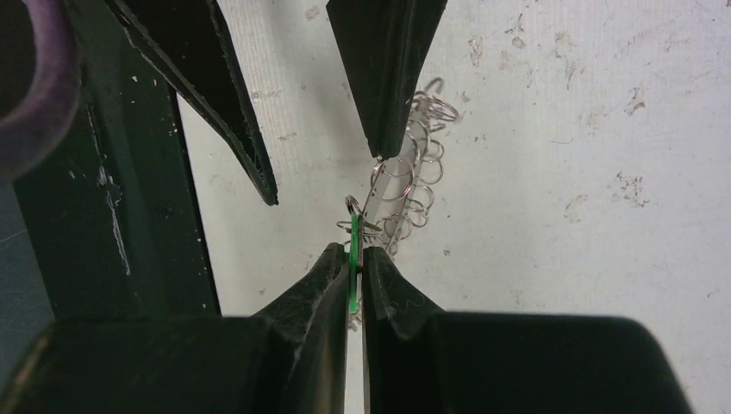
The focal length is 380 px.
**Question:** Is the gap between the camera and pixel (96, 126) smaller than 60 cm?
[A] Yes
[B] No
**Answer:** [A]

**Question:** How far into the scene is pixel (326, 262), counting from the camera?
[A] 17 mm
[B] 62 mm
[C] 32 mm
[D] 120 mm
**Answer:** [D]

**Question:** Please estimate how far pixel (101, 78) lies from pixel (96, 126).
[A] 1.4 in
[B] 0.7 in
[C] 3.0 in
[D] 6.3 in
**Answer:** [A]

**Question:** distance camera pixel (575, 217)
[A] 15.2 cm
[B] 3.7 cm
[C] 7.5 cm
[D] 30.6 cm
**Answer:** [D]

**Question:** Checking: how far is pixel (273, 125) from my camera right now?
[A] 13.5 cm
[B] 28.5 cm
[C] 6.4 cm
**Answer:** [B]

